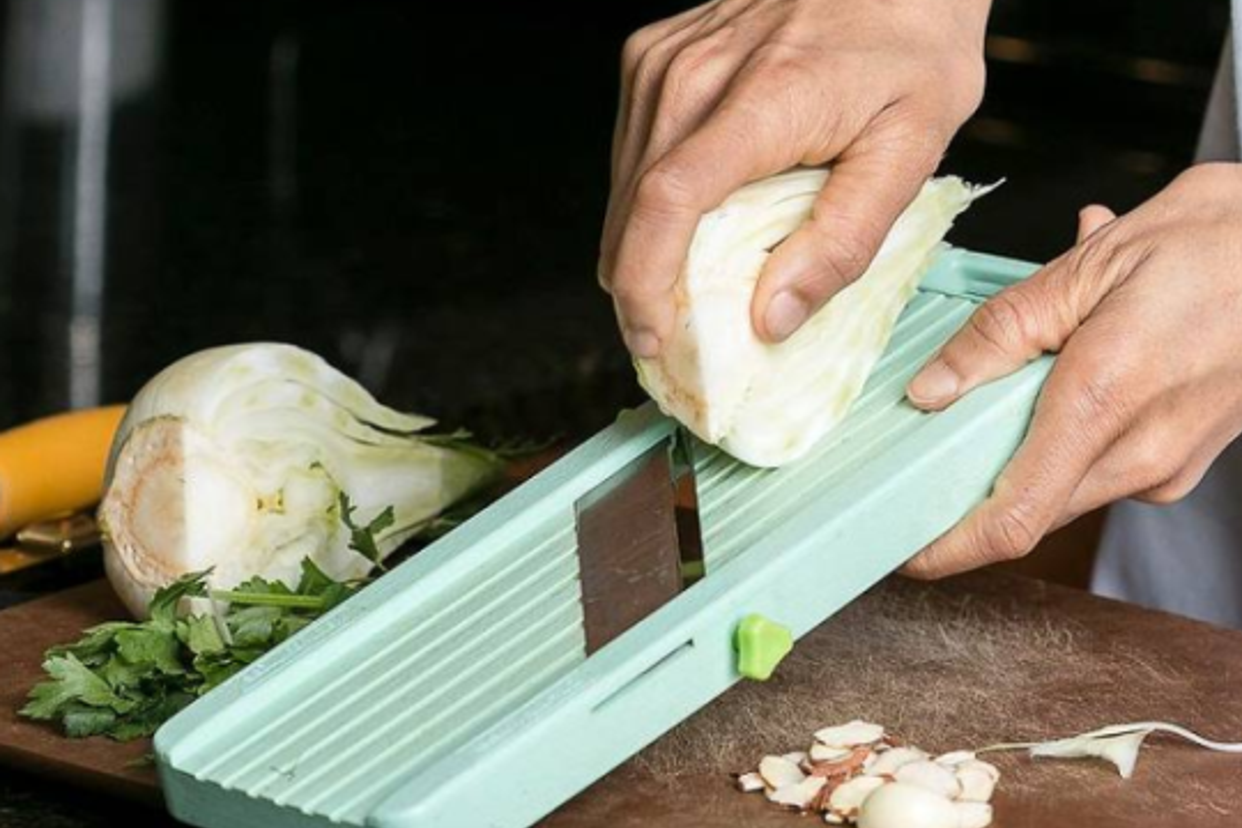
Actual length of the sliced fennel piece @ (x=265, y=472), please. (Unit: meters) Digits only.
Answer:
0.118
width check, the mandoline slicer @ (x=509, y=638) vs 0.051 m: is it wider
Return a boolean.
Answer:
true
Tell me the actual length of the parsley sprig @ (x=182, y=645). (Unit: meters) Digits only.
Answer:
0.114
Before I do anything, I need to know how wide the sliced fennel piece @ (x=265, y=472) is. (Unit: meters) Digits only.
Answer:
0.070
